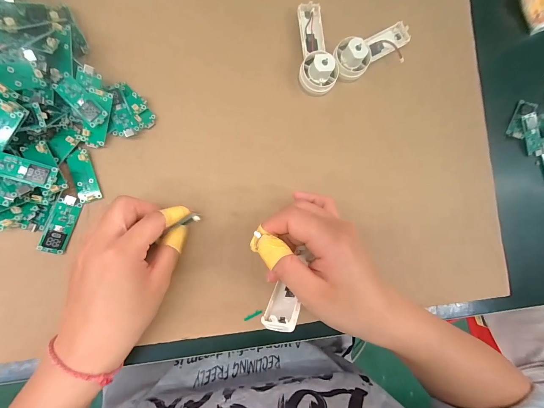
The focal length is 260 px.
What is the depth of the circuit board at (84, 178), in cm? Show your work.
Edges: (75, 149), (92, 201)
Actual span ≈ 5.1 cm
Apparent span = √((92 - 75)² + (201 - 149)²) = 55 px
Distance from the camera = focal length · actual span / apparent span = 260 · 5.1 / 55 = 24.1 cm
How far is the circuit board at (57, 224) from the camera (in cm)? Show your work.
Edges: (72, 196), (49, 253)
Actual span ≈ 5.5 cm
Apparent span = √((72 - 49)² + (253 - 196)²) = 61 px
Distance from the camera = focal length · actual span / apparent span = 260 · 5.5 / 61 = 23.4 cm
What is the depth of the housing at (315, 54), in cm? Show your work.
Edges: (317, 3), (318, 95)
Actual span ≈ 9.7 cm
Apparent span = √((318 - 317)² + (95 - 3)²) = 92 px
Distance from the camera = focal length · actual span / apparent span = 260 · 9.7 / 92 = 27.4 cm
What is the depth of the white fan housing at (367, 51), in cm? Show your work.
Edges: (335, 58), (410, 36)
Actual span ≈ 8.5 cm
Apparent span = √((410 - 335)² + (58 - 36)²) = 78 px
Distance from the camera = focal length · actual span / apparent span = 260 · 8.5 / 78 = 28.3 cm
